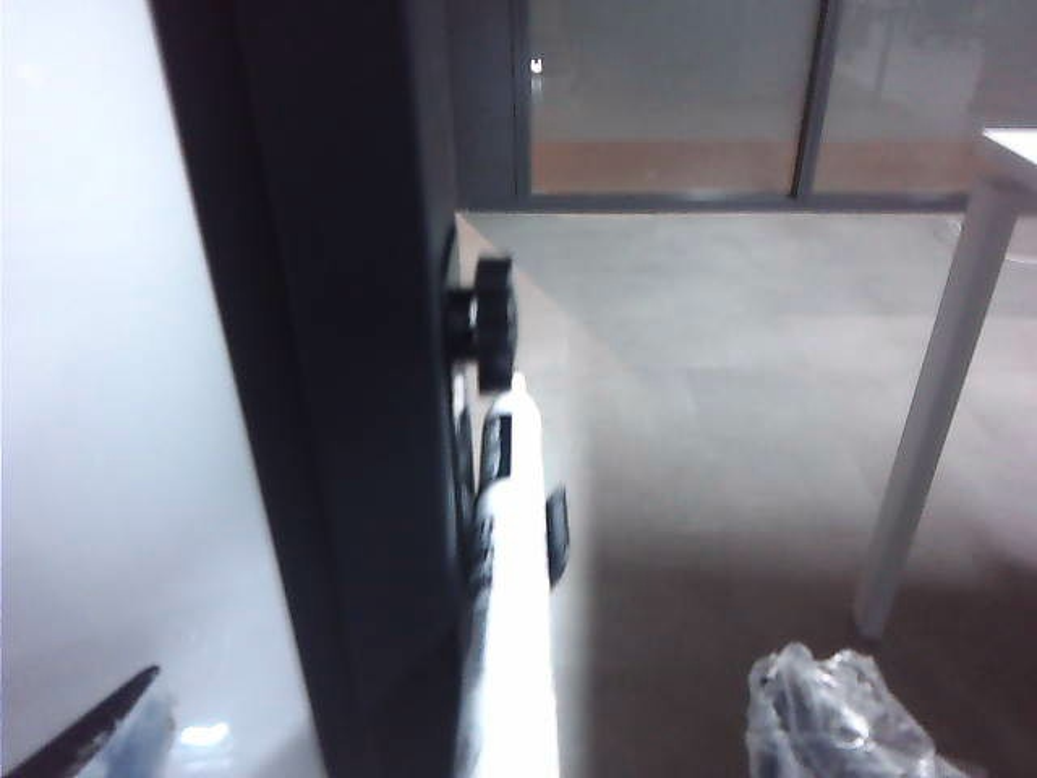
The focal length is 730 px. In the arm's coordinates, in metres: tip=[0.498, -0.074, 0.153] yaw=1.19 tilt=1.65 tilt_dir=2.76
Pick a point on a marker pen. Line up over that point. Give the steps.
Marker pen: pixel (514, 568)
Going straight down, the gripper lands at: (465, 753)
Gap right in the image ≈ 0.005 m
Gap up in the image ≈ 0.035 m
Image right, in the arm's axes = (cos(yaw), sin(yaw)) = (cos(1.19), sin(1.19)) = (0.372, 0.928)
Image up, in the arm's axes = (-sin(yaw), cos(yaw)) = (-0.928, 0.372)
Move = gap right × image right + gap up × image up = 0.005 × (0.372, 0.928) + 0.035 × (-0.928, 0.372) = (-0.031, 0.018) m
Target = tip + move = (0.498, -0.074) + (-0.031, 0.018) = (0.467, -0.056) m
Distance to move = √((-0.031)² + 0.018²) = 0.036 m
Lined up before the move (within 0.02 m)? 0.036 ≥ 0.02, so no
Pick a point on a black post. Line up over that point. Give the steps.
Black post: pixel (326, 371)
Going straight down, the gripper lands at: (465, 753)
Gap right in the image ≈ -0.021 m
Gap up in the image ≈ 0.027 m
Image right, in the arm's axes = (cos(yaw), sin(yaw)) = (cos(1.19), sin(1.19)) = (0.372, 0.928)
Image up, in the arm's axes = (-sin(yaw), cos(yaw)) = (-0.928, 0.372)
Move = gap right × image right + gap up × image up = -0.021 × (0.372, 0.928) + 0.027 × (-0.928, 0.372) = (-0.033, -0.009) m
Target = tip + move = (0.498, -0.074) + (-0.033, -0.009) = (0.465, -0.083) m
Distance to move = √((-0.033)² + (-0.009)²) = 0.034 m
Lined up before the move (within 0.02 m)? 0.034 ≥ 0.02, so no
